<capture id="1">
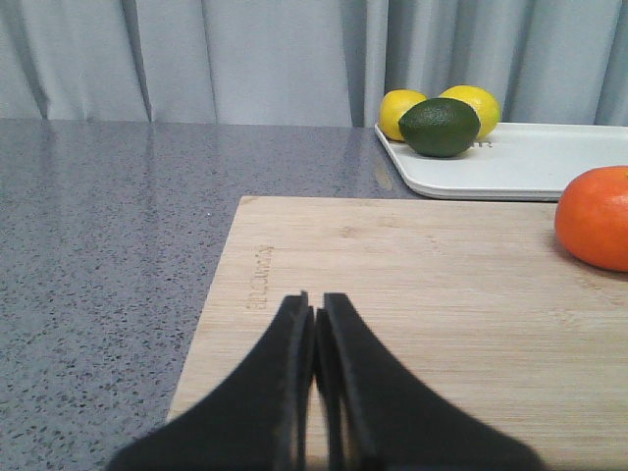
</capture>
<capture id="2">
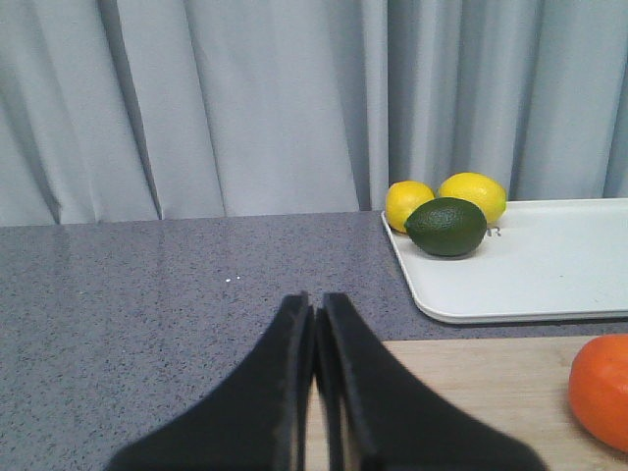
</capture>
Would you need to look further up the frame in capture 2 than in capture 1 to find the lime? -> no
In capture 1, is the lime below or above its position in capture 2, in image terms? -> above
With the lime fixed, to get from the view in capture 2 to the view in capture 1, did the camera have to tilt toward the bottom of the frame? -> yes
